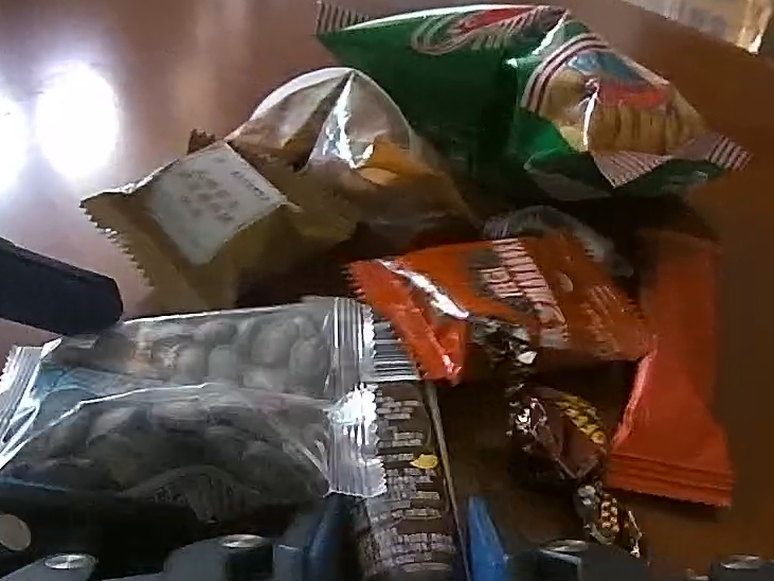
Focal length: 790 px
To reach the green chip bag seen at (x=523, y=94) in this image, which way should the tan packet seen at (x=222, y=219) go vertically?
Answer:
up
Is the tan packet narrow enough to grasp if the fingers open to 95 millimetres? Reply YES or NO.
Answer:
YES
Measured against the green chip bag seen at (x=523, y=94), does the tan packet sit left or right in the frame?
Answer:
left
